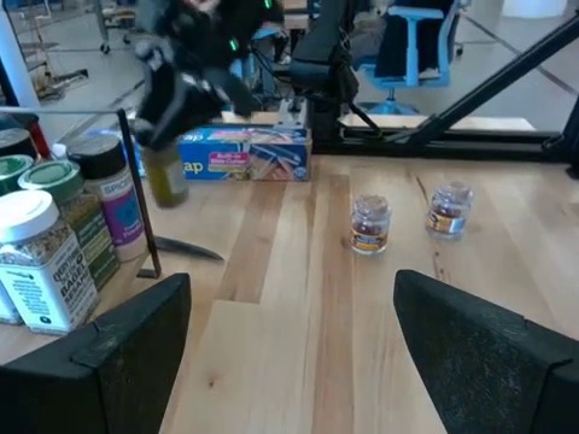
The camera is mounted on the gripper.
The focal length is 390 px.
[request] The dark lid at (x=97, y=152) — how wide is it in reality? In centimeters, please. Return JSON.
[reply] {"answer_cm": 3.5}
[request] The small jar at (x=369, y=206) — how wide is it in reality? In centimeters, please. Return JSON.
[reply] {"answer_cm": 3.7}
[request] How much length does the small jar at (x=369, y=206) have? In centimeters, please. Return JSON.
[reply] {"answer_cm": 6.4}
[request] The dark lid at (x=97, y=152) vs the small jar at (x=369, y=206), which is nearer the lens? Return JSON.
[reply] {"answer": "dark lid"}
